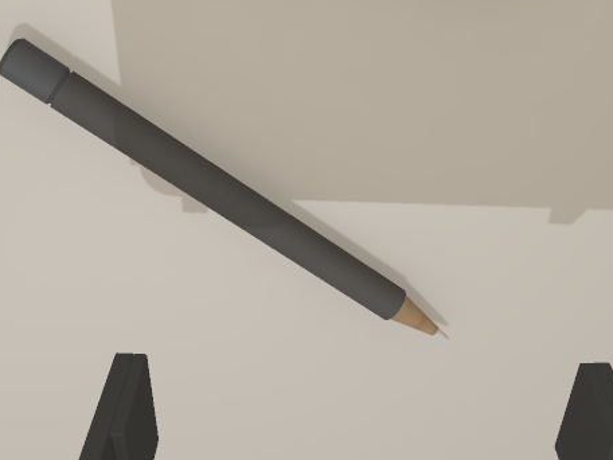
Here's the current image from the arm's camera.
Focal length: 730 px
the pen at (206, 183) depth: 163 millimeters.
range to point (35, 378): 204 millimeters.
point (35, 378) distance from the pen at (206, 183): 84 millimeters.
distance from camera to point (235, 234): 179 millimeters.
point (612, 97) z distance from camera: 160 millimeters.
